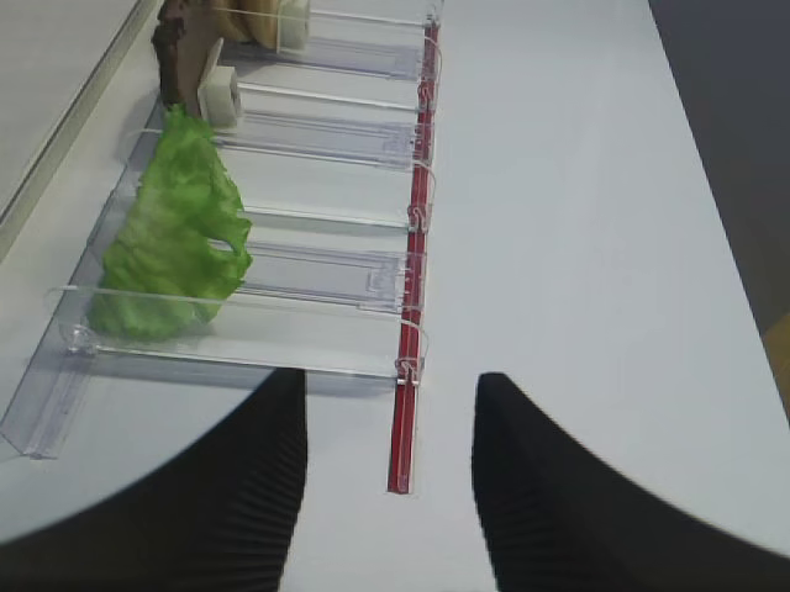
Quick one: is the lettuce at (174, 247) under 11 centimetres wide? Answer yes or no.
Yes
